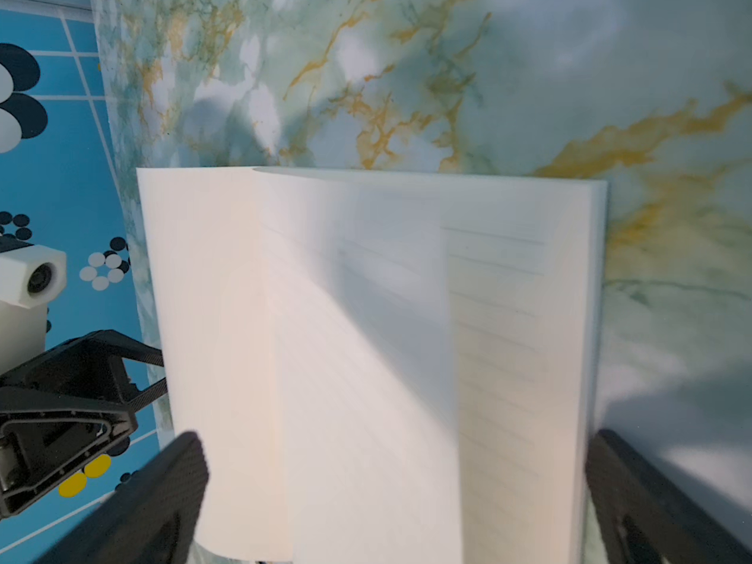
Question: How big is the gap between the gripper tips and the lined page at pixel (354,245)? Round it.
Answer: 0.07m

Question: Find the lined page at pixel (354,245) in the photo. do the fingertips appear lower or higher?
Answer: lower

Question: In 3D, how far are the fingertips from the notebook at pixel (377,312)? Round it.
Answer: 0.05m

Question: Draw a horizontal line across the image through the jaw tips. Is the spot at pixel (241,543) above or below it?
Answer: below

